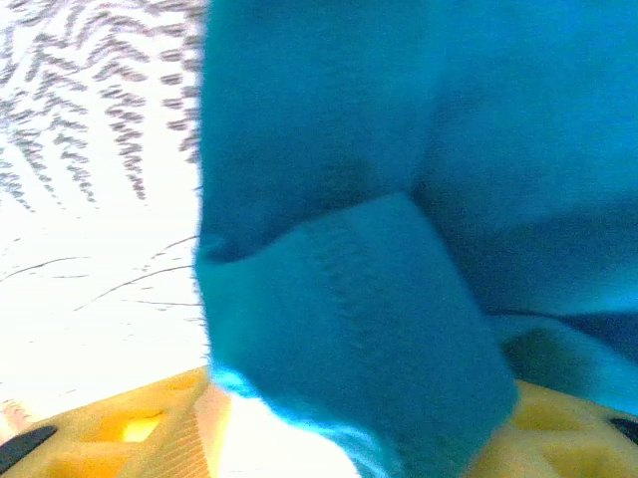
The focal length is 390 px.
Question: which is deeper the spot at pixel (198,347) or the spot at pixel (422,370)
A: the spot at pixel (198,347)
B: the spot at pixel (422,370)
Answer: A

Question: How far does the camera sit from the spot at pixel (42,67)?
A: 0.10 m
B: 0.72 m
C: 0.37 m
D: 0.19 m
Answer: A

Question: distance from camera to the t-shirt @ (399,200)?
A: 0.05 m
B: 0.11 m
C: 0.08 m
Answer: C

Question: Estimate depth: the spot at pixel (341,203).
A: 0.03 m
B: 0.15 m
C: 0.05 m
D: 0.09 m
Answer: D

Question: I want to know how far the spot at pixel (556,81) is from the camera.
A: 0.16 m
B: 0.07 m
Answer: B

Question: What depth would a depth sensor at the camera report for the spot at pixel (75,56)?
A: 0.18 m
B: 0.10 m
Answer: B

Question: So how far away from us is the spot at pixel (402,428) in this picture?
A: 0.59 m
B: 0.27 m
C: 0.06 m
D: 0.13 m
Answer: C

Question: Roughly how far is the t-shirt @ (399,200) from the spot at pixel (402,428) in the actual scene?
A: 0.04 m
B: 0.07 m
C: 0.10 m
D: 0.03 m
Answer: A

